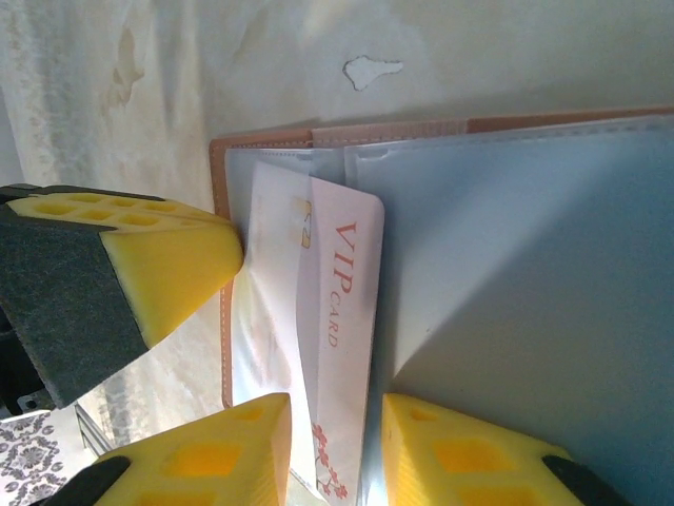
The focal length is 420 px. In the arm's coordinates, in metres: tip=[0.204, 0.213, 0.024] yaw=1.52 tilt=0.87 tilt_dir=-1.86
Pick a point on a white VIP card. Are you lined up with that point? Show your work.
White VIP card: at (337, 285)
Where the gripper would land if lowered straight down: (376, 393)
Offset right in the picture ≈ -0.014 m
Offset up in the picture ≈ 0.024 m
Picture right, in the arm's axes = (cos(yaw), sin(yaw)) = (cos(1.52), sin(1.52)) = (0.051, 0.999)
Picture up, in the arm's axes = (-sin(yaw), cos(yaw)) = (-0.999, 0.051)
Move = offset right × picture right + offset up × picture up = -0.014 × (0.051, 0.999) + 0.024 × (-0.999, 0.051) = (-0.025, -0.013) m
Target = tip + move = (0.204, 0.213) + (-0.025, -0.013) = (0.179, 0.200) m
Distance to move = √((-0.025)² + (-0.013)²) = 0.028 m
Lined up (within 0.02 m)? 0.028 ≥ 0.02, so no
